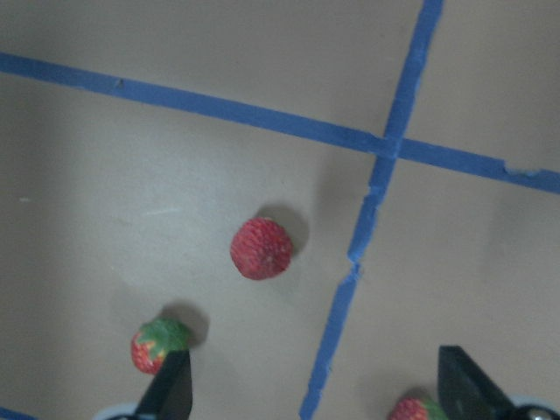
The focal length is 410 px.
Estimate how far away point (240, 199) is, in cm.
21.2
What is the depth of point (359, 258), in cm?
21.3
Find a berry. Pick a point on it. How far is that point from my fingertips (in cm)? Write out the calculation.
Where the fingertips would meet: pixel (312, 357), depth ≈ 16.0 cm
Berry: pixel (261, 248), depth ≈ 19.2 cm
Ahead = object depth − fingertip depth = 19.2 − 16.0 = 3.2 cm
Right of the fingertips ≈ -2.2 cm
Down from the fingertips ≈ -4.0 cm
Straight-line distance = √(ahead² + right² + down²) = √(3.2² + (-2.2)² + (-4.0)²) = 5.6 cm
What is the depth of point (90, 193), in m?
0.22
